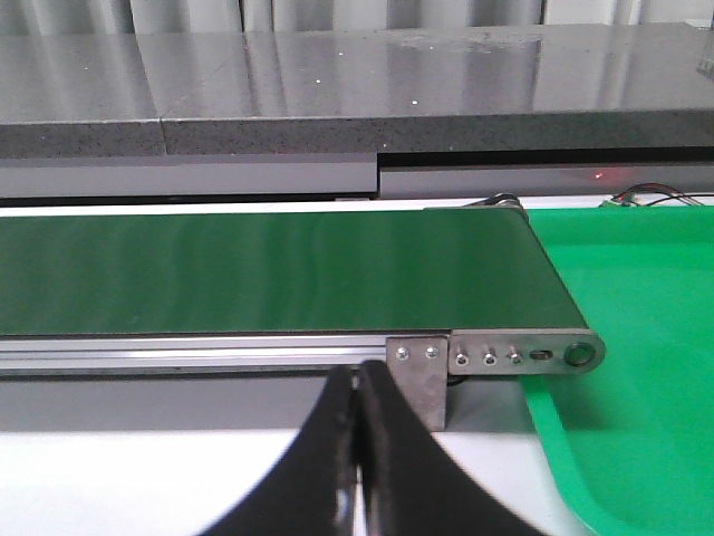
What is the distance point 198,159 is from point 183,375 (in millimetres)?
288

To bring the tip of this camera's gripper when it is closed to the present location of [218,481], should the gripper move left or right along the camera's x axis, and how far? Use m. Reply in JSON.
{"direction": "left", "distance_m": 0.076}

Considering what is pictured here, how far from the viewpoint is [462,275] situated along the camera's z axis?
1.123 ft

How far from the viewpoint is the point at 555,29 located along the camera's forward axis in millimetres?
981

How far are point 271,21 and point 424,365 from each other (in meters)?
1.018

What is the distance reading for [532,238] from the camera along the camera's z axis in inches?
14.93

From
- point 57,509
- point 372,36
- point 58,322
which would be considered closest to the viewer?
point 57,509

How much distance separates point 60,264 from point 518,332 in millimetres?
291

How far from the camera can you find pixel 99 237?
0.396m

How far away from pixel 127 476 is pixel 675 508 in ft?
0.935

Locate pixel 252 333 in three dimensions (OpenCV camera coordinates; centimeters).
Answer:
(-5.5, 4.2, 29.9)

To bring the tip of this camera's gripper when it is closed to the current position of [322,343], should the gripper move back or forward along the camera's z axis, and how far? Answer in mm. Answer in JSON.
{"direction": "forward", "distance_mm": 181}

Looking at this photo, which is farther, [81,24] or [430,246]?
[81,24]

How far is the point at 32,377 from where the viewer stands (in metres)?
0.371

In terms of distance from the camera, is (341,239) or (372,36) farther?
(372,36)

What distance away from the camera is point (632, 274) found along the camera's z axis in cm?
45.9

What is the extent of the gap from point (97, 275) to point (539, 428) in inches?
11.00

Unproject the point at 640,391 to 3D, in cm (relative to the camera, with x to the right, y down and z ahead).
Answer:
(17.8, 8.4, 34.3)

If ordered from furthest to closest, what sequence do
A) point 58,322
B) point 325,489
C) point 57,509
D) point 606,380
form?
point 606,380, point 58,322, point 57,509, point 325,489

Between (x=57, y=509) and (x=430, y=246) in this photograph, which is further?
(x=430, y=246)

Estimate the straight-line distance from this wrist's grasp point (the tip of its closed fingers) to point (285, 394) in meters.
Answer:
0.250

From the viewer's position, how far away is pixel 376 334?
296 millimetres

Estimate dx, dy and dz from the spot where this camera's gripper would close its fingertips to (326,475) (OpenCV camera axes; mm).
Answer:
(-7, -3, -43)

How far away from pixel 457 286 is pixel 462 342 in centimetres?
4.8

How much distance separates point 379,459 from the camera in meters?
0.078

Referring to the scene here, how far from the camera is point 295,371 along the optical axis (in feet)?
1.172

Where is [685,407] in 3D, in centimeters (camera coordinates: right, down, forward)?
(19.8, 9.1, 33.0)
